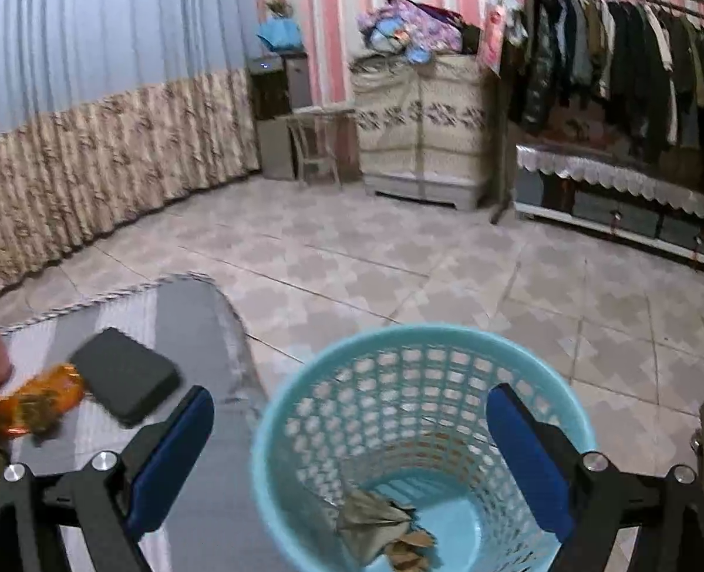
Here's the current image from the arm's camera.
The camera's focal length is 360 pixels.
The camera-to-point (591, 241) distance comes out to 1.57 m.
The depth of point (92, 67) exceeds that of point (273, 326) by 0.41 m.
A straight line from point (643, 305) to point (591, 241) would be 0.58 m long.
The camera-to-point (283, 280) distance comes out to 1.43 m.
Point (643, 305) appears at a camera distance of 1.09 m.
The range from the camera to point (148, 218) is 2.34 m.
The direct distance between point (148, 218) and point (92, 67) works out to 1.22 m.
